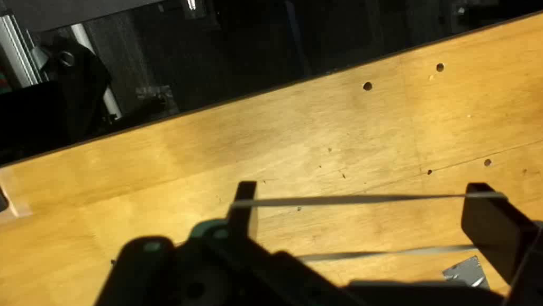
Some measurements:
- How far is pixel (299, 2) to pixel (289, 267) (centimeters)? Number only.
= 125
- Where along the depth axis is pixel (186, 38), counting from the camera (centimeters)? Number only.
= 127
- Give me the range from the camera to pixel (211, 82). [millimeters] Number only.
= 1325
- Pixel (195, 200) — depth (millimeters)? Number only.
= 464
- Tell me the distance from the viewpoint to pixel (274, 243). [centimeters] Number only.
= 48
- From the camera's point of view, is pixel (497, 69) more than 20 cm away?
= Yes.
